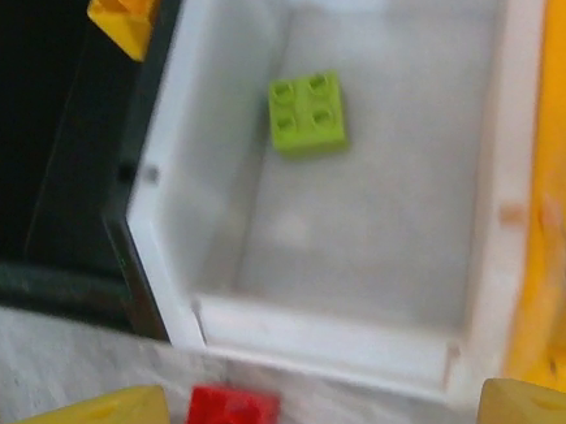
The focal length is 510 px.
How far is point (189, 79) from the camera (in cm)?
17.3
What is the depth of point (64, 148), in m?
0.271
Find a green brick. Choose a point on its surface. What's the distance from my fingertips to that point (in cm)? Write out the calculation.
Where the fingertips would meet: at (323, 407), depth ≈ 9.3 cm
Green brick: at (307, 113), depth ≈ 22.0 cm
Forward = object depth - fingertip depth = 22.0 - 9.3 = 12.7 cm
Right of the fingertips ≈ -0.5 cm
Down from the fingertips ≈ -7.9 cm
Total distance = √(forward² + right² + down²) = √(12.7² + (-0.5)² + (-7.9)²) = 15.0 cm
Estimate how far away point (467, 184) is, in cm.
22.0
